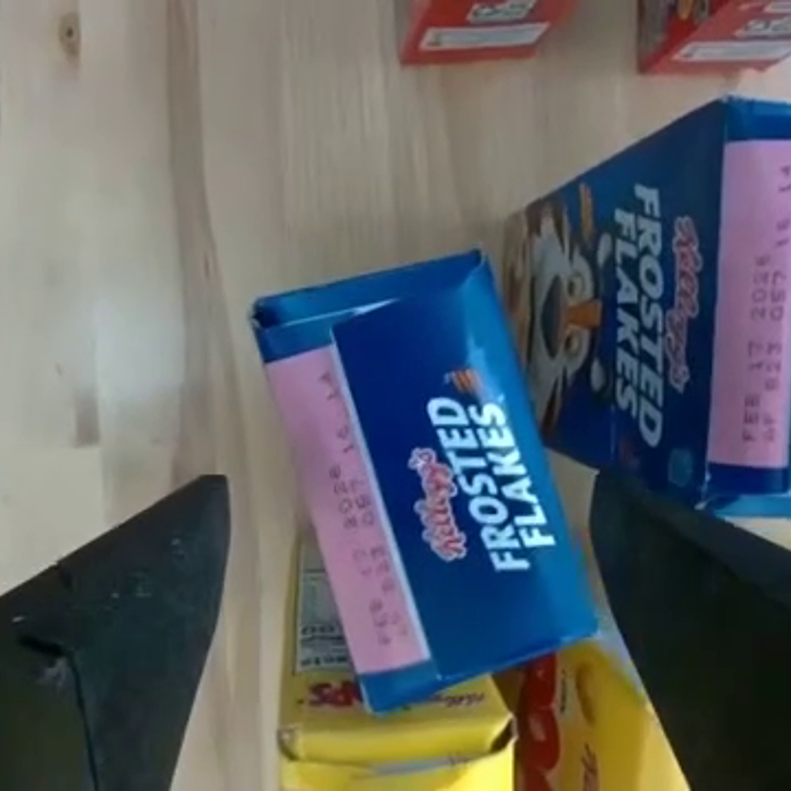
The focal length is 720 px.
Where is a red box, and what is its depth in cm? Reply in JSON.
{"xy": [704, 36], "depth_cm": 20.4}
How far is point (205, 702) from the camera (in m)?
0.284
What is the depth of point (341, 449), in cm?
11.4
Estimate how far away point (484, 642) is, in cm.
11.8
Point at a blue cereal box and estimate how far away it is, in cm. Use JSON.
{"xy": [455, 567], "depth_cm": 11.6}
